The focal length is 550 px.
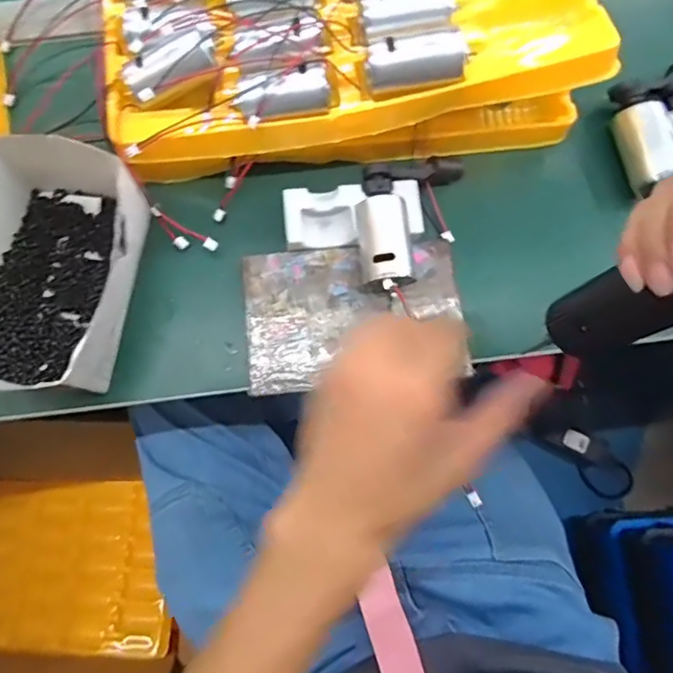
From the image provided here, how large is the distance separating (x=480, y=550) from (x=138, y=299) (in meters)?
0.36

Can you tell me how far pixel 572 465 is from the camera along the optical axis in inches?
45.75

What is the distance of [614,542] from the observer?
3.307ft

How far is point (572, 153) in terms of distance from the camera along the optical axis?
17.36 inches

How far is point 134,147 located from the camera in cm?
34.7

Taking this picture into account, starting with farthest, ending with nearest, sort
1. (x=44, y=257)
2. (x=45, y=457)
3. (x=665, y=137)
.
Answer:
1. (x=45, y=457)
2. (x=665, y=137)
3. (x=44, y=257)

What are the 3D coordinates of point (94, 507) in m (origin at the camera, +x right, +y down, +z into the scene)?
(-0.414, 0.288, 0.929)

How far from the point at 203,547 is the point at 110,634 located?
1.549ft

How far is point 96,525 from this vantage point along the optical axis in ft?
2.97

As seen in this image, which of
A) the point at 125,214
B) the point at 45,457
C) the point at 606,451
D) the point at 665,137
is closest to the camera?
the point at 125,214

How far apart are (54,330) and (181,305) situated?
88mm

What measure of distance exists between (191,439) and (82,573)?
19.82 inches

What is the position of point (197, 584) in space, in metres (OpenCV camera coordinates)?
(-0.122, 0.212, 0.487)

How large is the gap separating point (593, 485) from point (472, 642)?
31.94 inches

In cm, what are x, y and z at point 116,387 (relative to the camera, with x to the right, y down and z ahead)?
(-15.5, 3.5, 37.4)

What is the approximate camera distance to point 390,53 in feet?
1.09

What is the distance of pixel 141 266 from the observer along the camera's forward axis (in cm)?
39.0

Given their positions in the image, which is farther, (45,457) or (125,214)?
(45,457)

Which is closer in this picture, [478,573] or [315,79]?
[315,79]

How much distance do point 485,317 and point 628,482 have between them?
83.1 centimetres

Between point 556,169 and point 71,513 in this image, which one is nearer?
point 556,169

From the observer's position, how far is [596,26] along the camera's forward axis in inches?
13.75

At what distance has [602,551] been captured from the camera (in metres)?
1.06
